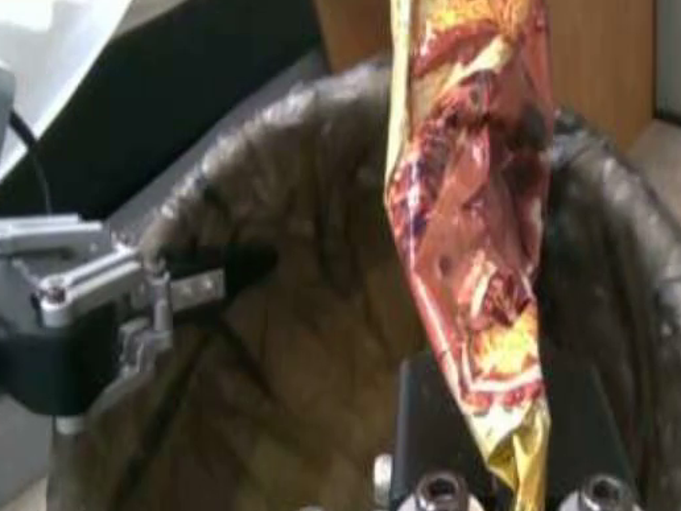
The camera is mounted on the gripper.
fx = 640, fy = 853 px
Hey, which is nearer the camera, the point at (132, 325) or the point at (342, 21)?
the point at (132, 325)
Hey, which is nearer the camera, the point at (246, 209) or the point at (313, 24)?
the point at (246, 209)
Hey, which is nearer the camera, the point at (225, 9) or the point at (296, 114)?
the point at (296, 114)
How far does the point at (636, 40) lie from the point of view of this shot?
approximately 90.0 cm
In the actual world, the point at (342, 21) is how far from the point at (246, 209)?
approximately 80.6 cm
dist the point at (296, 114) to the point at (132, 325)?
approximately 9.3 cm
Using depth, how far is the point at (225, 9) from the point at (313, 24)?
approximately 14.6 cm
